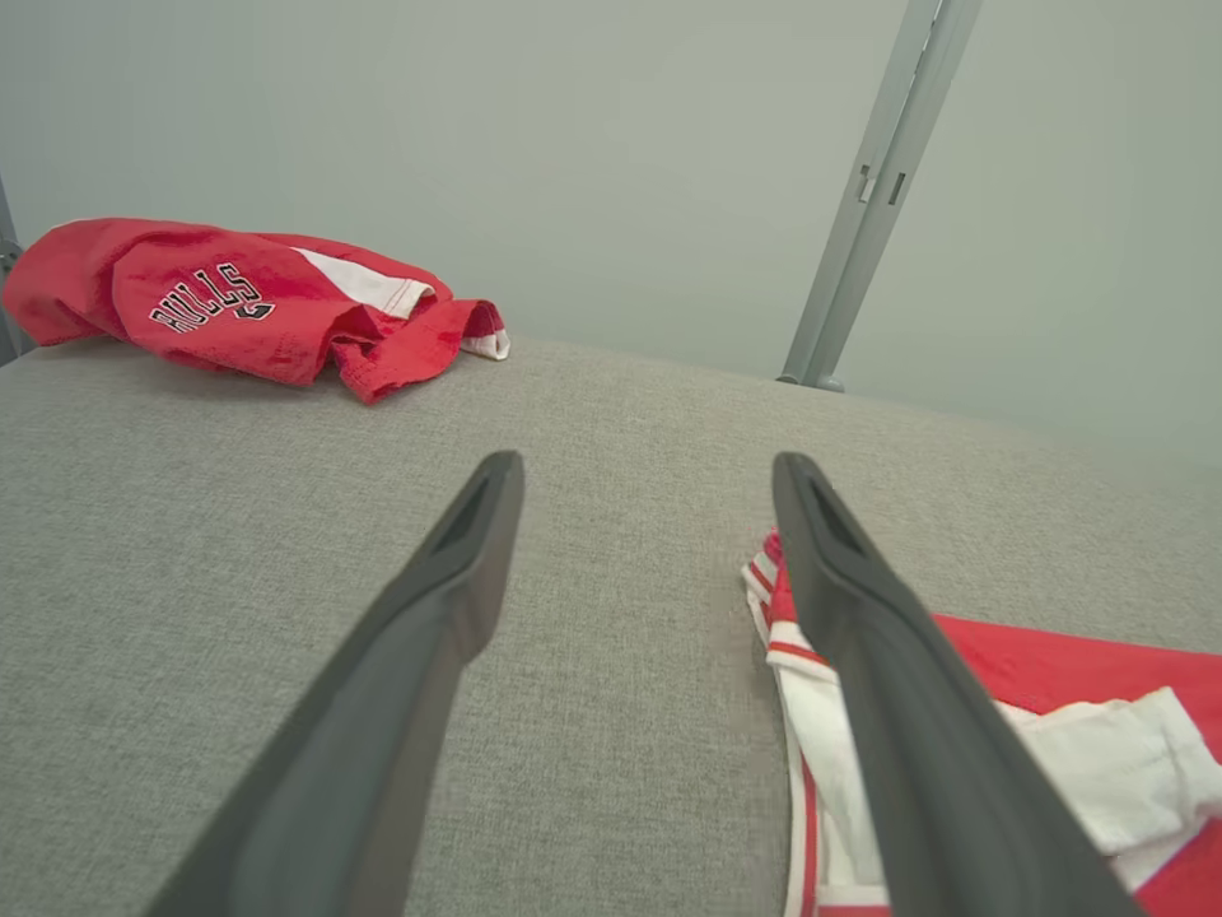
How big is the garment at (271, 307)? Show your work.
Actual size ≈ 28.2 cm
Edges: (17, 262), (508, 350)
Size in pixels = √((508 - 17)² + (350 - 262)²) = 499 px
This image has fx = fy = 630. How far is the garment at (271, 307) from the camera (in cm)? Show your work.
Depth = focal length · actual size / size in pixels = 630 · 28.2 / 499 = 35.6 cm
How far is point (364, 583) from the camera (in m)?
0.237
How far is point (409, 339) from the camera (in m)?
0.381
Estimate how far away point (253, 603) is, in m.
0.222
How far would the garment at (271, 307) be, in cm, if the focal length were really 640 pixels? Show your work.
Depth = focal length · actual size / size in pixels = 640 · 28.2 / 499 = 36.2 cm
